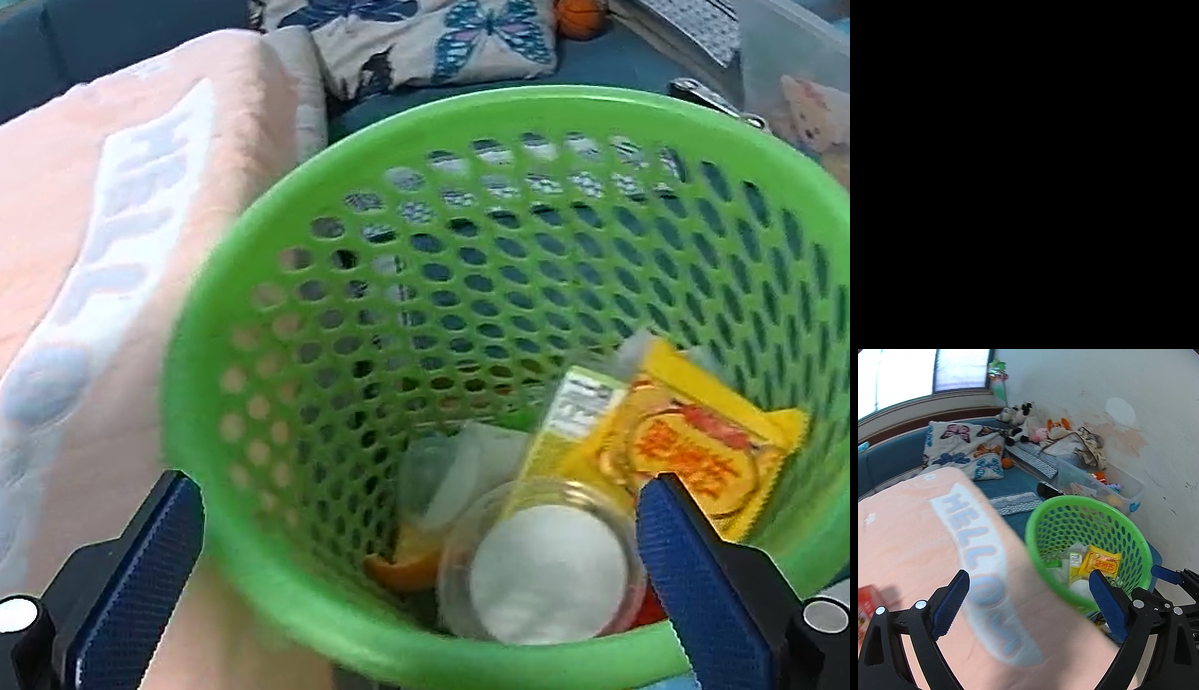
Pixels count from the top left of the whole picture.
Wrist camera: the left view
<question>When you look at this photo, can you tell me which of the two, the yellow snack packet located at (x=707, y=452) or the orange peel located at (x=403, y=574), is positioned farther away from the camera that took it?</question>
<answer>orange peel</answer>
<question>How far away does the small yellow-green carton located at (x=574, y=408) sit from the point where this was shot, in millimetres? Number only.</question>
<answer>331</answer>
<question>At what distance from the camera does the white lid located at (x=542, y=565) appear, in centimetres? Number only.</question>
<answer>29.6</answer>
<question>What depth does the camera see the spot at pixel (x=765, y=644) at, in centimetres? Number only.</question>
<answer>6.9</answer>
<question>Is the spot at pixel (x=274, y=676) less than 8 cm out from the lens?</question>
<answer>nope</answer>
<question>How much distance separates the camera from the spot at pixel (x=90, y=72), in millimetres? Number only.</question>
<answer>1151</answer>
